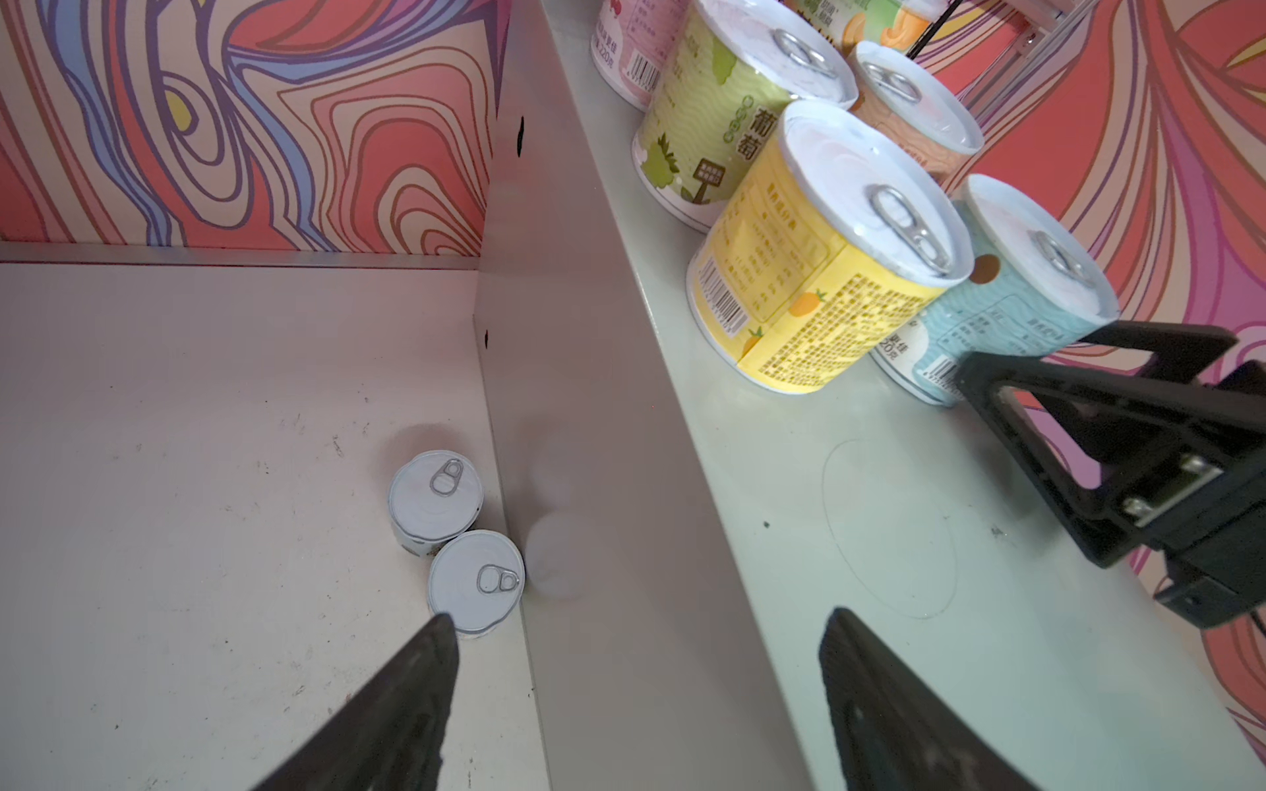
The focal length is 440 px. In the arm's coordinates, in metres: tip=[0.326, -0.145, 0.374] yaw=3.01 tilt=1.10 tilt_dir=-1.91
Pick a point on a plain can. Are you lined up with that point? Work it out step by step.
Plain can: pixel (1035, 298)
Going straight down, the gripper lands at: (465, 694)
Gap right in the picture ≈ 0.141 m
Gap up in the picture ≈ 0.105 m
Picture right, in the arm's axes = (cos(yaw), sin(yaw)) = (cos(3.01), sin(3.01)) = (-0.991, 0.131)
Picture up, in the arm's axes = (-sin(yaw), cos(yaw)) = (-0.131, -0.991)
Move = gap right · picture right + gap up · picture up = 0.141 · (-0.991, 0.131) + 0.105 · (-0.131, -0.991) = (-0.153, -0.086) m
Goal = tip + move = (0.326, -0.145) + (-0.153, -0.086) = (0.173, -0.231) m
Distance to move = √((-0.153)² + (-0.086)²) = 0.176 m
Lined up (within 0.02 m)? 0.176 ≥ 0.02, so no
